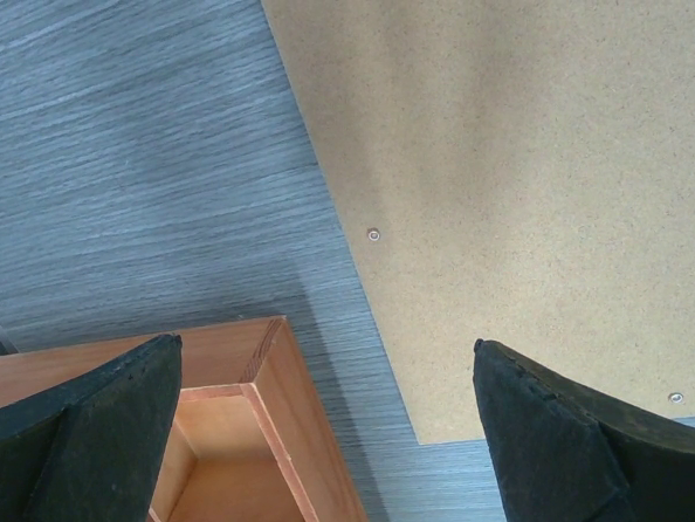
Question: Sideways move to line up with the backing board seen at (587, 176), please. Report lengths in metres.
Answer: 0.094m to the right

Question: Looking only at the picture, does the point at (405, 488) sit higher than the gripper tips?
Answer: no

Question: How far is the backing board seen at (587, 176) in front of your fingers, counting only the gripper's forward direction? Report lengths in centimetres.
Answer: 6.4cm

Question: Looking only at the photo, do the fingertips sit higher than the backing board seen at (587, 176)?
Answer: no

